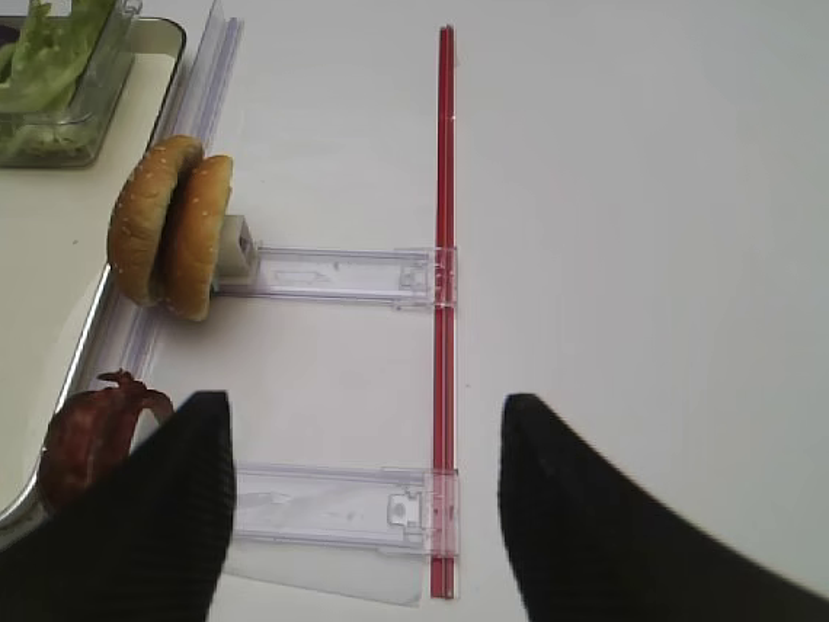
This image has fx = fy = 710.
The gripper needs to line up with the red strip at column 444, row 217; what side-to-side move does that take?
Answer: The TCP must translate sideways to align with the red strip at column 444, row 217, by 4.9 cm to the right.
If the hand keeps moving straight where it points, how far until the fingertips are level with the red strip at column 444, row 217?
Answer: Measured along the approach axis, the fingertips are short of the red strip at column 444, row 217 by 31.0 cm.
